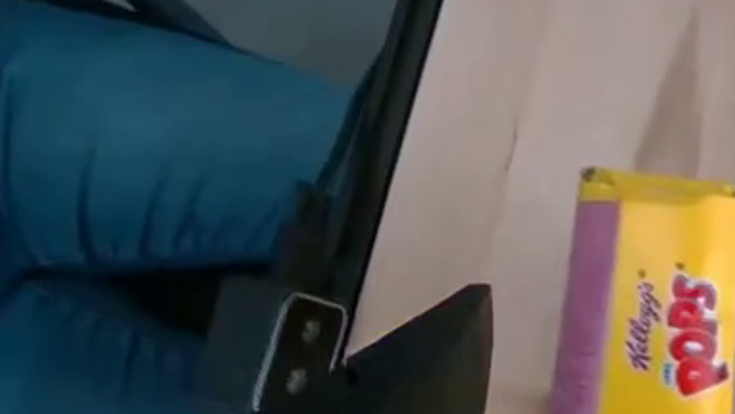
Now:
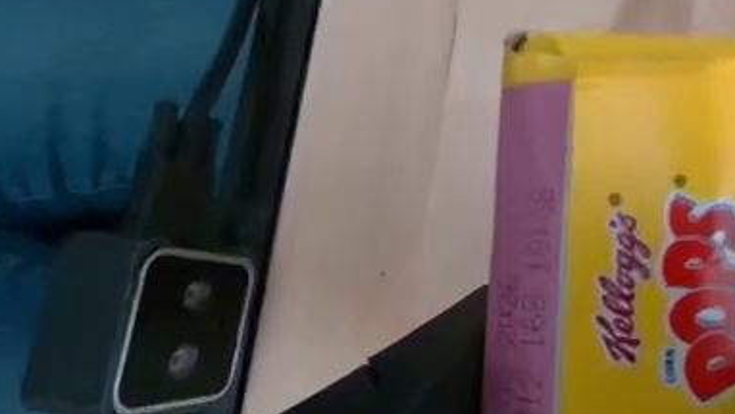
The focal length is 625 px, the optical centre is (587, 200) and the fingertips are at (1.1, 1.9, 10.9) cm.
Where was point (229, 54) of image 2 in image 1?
[343, 146]
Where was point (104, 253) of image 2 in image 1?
[258, 292]
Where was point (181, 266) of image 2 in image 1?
[304, 307]
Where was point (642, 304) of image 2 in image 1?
[653, 336]
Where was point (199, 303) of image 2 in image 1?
[310, 337]
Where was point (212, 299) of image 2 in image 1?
[319, 334]
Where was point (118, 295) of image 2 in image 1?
[264, 324]
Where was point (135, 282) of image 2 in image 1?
[277, 314]
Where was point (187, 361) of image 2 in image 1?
[298, 379]
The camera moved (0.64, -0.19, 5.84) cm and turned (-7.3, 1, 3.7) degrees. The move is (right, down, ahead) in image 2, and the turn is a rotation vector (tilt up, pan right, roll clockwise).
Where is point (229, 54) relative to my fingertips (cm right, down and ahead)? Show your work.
In image 1: (343, 146)
Lens distortion: small
Without the rotation = (343, 146) rotated by (7.3, -1, -3.7) degrees = (320, 81)
Disparity in x = 320 − 229 = 91 px
Pixels from centre = 320 − 587 = -267 px
Depth = (focal length × move right − pixels from centre × move ahead) / disparity = (625 × 0.64 − (-267) × 5.84) / 91 = (400 − (-1559.28)) / 91 = 1959.28 / 91 = 21.5 cm
Right of the camera = (x − centre x) × depth / focal length = (229 − 587) × 21.5 / 625 = -12.3 cm
Down from the camera = (y − centre y) × depth / focal length = (54 − 200) × 21.5 / 625 = -5.0 cm
Offset = (right, down, depth) − fingertips = (-12.3, -5.0, 21.5) − (1.1, 1.9, 10.9) = (-13.4, -6.9, 10.6) cm
Would the fingertips close on that exact spot? no
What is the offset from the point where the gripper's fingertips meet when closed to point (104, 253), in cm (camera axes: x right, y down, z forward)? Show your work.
In image 1: (258, 292)
Lens distortion: small
Without the rotation = (258, 292) rotated by (7.3, -1, -3.7) degrees = (252, 233)
Disparity in x = 252 − 104 = 148 px
Pixels from centre = 252 − 587 = -335 px
Depth = (focal length × move right − pixels from centre × move ahead) / disparity = (625 × 0.64 − (-335) × 5.84) / 148 = (400 − (-1956.4)) / 148 = 2356.4 / 148 = 15.9 cm
Right of the camera ≈ -12.5 cm
Down from the camera ≈ 1.4 cm
Offset = (right, down, depth) − fingertips = (-12.5, 1.4, 15.9) − (1.1, 1.9, 10.9) = (-13.6, -0.5, 5.0) cm
Would the fingertips close on that exact spot? no
